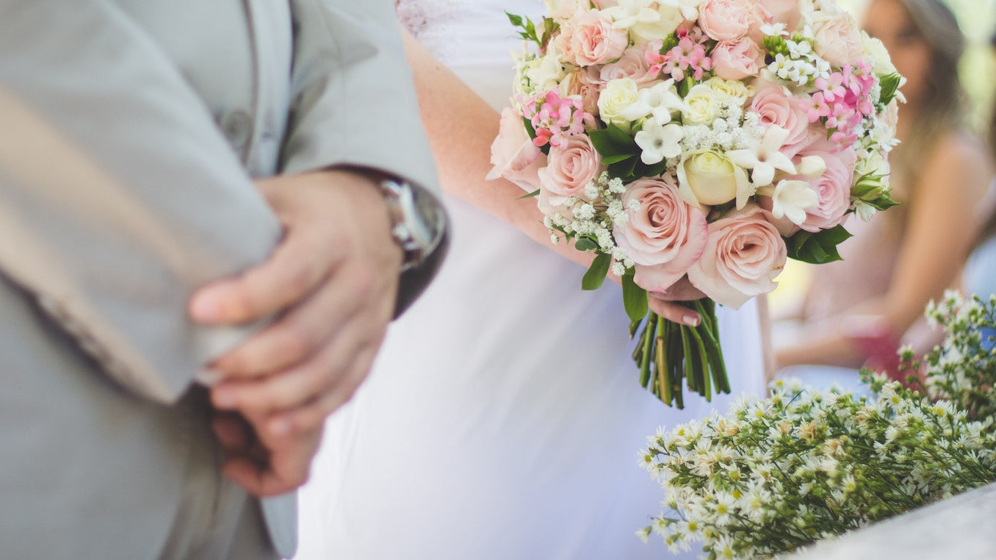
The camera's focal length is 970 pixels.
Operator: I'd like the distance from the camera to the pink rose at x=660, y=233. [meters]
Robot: Approximately 0.622m.
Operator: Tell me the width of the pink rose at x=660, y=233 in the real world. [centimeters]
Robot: It measures about 6.0cm.
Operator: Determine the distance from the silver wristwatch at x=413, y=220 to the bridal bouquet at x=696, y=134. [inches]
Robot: My estimate is 9.0in.
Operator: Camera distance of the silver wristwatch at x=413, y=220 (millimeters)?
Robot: It's about 465mm away.
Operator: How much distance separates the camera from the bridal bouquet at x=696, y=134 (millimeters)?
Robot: Roughly 614mm.
